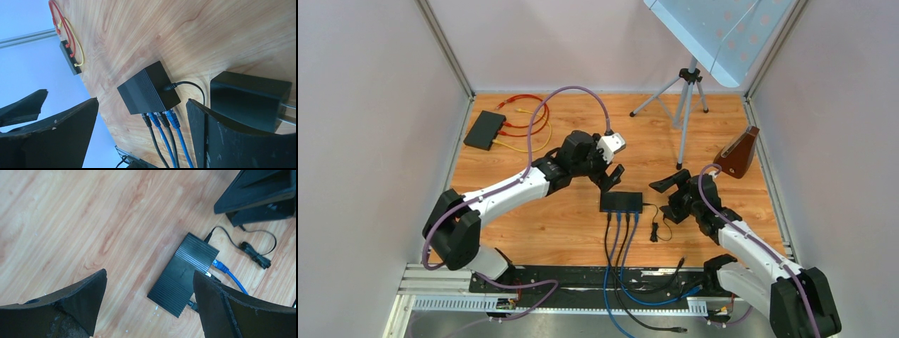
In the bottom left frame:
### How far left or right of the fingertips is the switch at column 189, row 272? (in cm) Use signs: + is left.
-6.8

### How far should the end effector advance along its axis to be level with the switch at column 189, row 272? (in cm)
6.4

